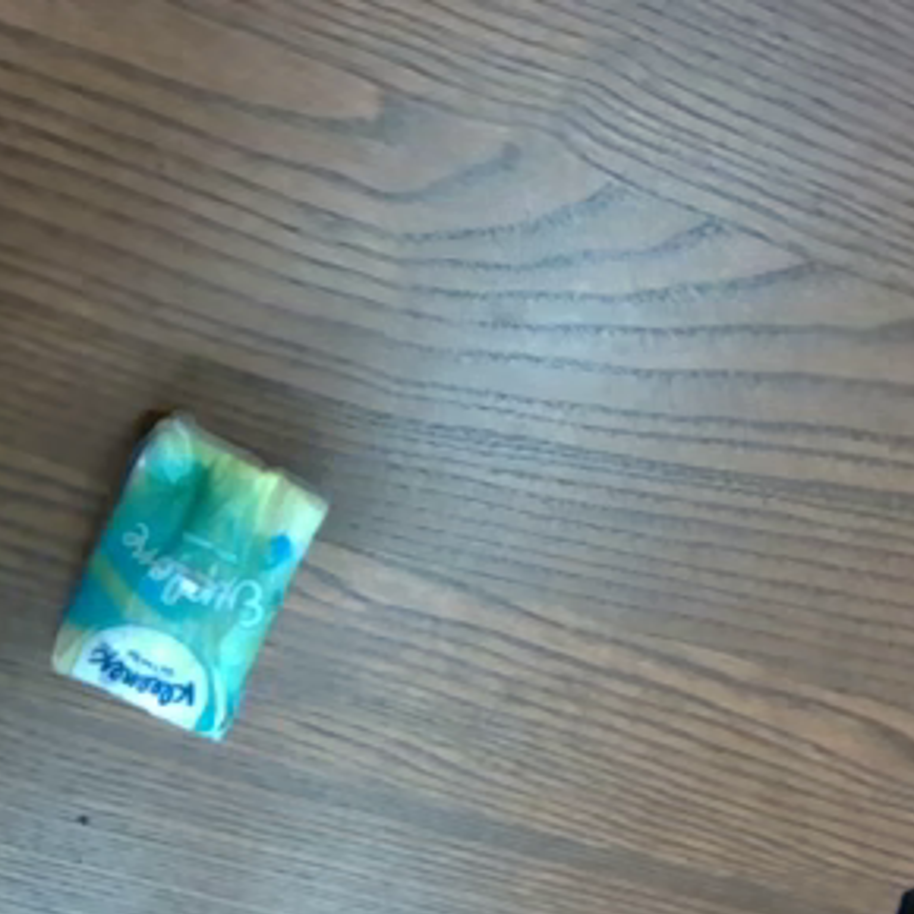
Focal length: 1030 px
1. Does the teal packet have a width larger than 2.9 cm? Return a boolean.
true
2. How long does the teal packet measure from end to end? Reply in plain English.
The actual length of the teal packet is close to 7.3 cm.
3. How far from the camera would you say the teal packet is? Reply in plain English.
Relative to the camera, the teal packet sits at a depth of 26.3 cm.
